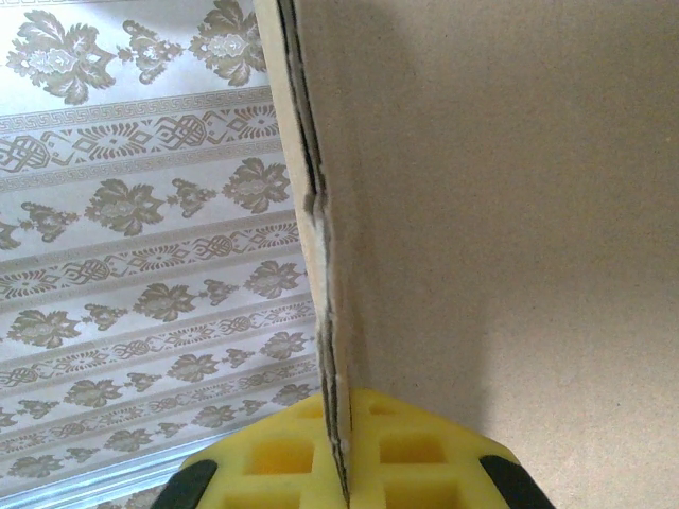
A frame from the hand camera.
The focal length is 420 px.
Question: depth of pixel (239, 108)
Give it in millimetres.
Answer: 385 millimetres or so.

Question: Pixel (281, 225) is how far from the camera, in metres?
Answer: 0.486 metres or so.

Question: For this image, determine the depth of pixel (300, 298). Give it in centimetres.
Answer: About 57.5 centimetres from the camera.

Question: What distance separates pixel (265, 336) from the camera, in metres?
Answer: Estimated at 0.605 metres.

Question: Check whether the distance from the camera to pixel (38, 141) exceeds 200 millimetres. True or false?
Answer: True.

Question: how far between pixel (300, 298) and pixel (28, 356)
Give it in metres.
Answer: I get 0.339 metres.

